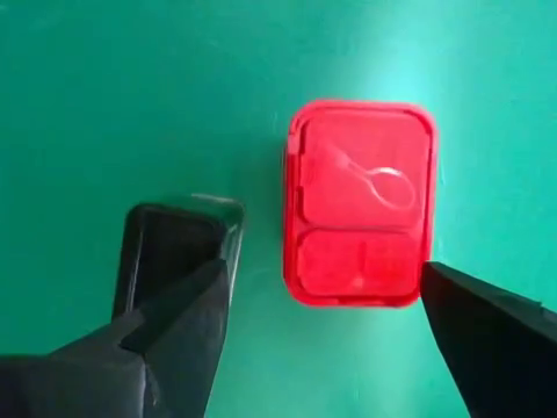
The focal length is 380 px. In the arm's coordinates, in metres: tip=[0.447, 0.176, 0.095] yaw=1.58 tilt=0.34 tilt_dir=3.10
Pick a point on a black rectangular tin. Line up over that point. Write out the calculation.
Black rectangular tin: at (174, 249)
Spot straight below the gripper: (326, 273)
Offset right in the picture ~ -0.046 m
Offset up in the picture ~ 0.007 m
Picture right, in the arm's axes = (cos(yaw), sin(yaw)) = (cos(1.58), sin(1.58)) = (-0.009, 1.000)
Picture up, in the arm's axes = (-sin(yaw), cos(yaw)) = (-1.000, -0.009)
Move = offset right * picture right + offset up * picture up = -0.046 * (-0.009, 1.000) + 0.007 * (-1.000, -0.009) = (-0.007, -0.046) m
Target = tip + move = (0.447, 0.176) + (-0.007, -0.046) = (0.440, 0.130) m
Length of the move = sqrt((-0.007)**2 + (-0.046)**2) = 0.047 m
Lined up before the move (within 0.02 m)? 0.047 >= 0.02, so no
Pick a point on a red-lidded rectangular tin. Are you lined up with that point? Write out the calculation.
Red-lidded rectangular tin: at (360, 202)
Spot straight below the gripper: (326, 273)
Offset right in the picture ~ 0.010 m
Offset up in the picture ~ 0.022 m
Picture right, in the arm's axes = (cos(yaw), sin(yaw)) = (cos(1.58), sin(1.58)) = (-0.009, 1.000)
Picture up, in the arm's axes = (-sin(yaw), cos(yaw)) = (-1.000, -0.009)
Move = offset right * picture right + offset up * picture up = 0.010 * (-0.009, 1.000) + 0.022 * (-1.000, -0.009) = (-0.022, 0.010) m
Target = tip + move = (0.447, 0.176) + (-0.022, 0.010) = (0.425, 0.186) m
Length of the move = sqrt((-0.022)**2 + 0.010**2) = 0.024 m
Lined up (within 0.02 m)? 0.024 >= 0.02, so no
